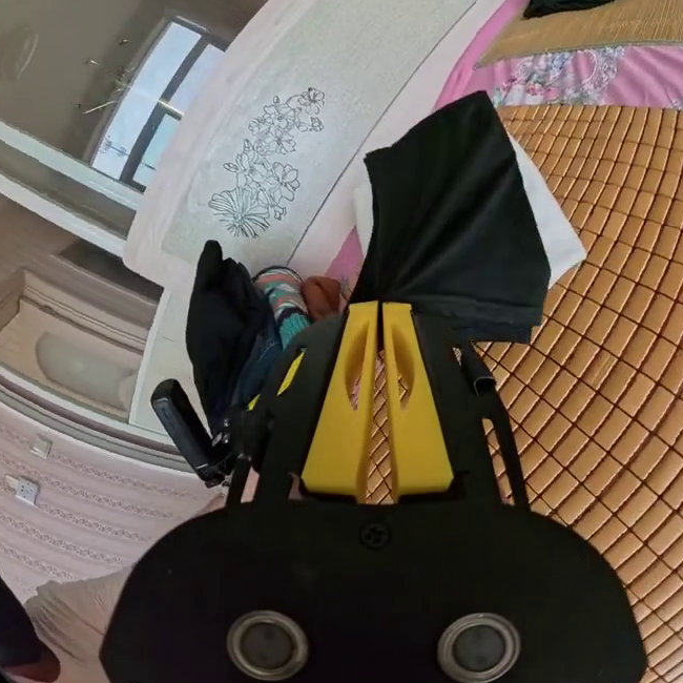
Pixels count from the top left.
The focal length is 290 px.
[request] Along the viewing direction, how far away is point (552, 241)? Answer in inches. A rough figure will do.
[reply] About 11in
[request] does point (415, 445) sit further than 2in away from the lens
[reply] Yes
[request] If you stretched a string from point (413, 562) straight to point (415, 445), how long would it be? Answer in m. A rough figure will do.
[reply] About 0.03m
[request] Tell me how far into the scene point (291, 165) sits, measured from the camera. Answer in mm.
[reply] About 615mm
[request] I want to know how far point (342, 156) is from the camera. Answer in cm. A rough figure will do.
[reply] About 62cm
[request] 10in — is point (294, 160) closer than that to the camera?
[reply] No
